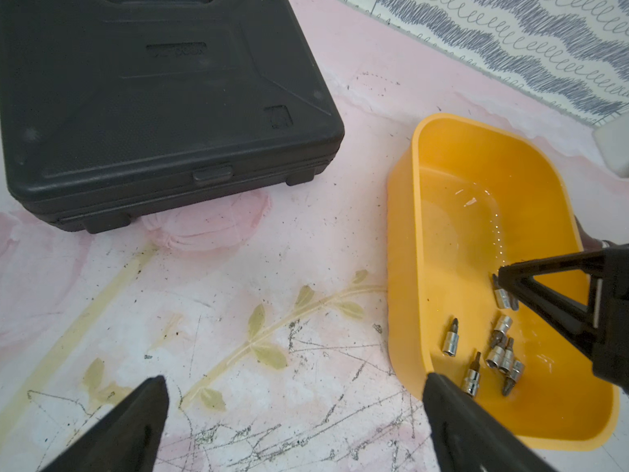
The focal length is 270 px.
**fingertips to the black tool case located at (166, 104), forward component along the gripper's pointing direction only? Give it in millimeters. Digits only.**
147

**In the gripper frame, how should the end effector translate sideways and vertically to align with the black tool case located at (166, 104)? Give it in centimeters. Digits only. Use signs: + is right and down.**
-9.0, -7.9

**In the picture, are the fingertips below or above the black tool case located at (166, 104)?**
below

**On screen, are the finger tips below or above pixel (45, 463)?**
above

